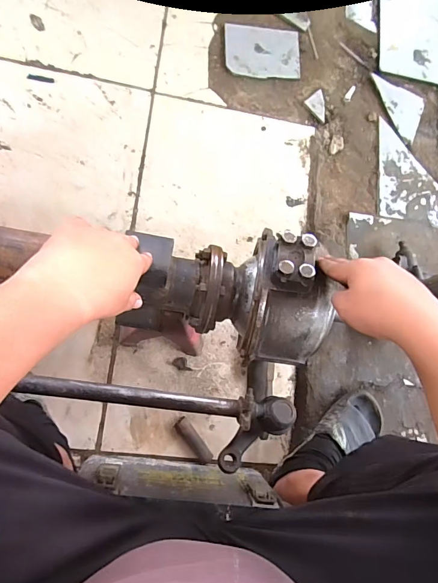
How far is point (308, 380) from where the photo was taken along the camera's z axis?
82.8 centimetres

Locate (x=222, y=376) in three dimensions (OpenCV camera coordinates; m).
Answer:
(0.008, 0.183, 0.826)

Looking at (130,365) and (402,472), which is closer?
(402,472)

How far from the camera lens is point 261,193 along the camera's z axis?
884mm

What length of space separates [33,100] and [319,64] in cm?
66.2

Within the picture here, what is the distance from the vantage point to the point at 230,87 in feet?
2.903

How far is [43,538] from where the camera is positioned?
1.205 ft

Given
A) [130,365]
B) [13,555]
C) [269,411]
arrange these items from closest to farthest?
1. [13,555]
2. [269,411]
3. [130,365]

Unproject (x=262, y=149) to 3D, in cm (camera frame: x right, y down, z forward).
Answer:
(10.0, -33.0, 89.1)

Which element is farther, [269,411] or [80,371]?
[80,371]

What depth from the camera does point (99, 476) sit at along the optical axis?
59.4cm

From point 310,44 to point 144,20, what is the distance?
0.395 metres

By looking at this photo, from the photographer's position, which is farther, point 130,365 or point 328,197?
point 328,197

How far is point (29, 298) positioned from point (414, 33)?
1.135 m

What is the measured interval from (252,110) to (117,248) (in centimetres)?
68.6

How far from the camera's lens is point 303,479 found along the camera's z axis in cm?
68.0

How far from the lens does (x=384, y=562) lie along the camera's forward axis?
40.5 centimetres

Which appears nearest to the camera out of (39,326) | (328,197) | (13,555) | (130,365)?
(39,326)

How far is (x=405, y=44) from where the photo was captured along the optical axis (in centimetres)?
95.7

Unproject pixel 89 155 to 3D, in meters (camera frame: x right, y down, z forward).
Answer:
(-0.276, -0.291, 0.820)

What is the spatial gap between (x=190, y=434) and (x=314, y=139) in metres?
0.724

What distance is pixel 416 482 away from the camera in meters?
0.431

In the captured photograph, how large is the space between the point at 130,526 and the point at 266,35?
101.2 centimetres
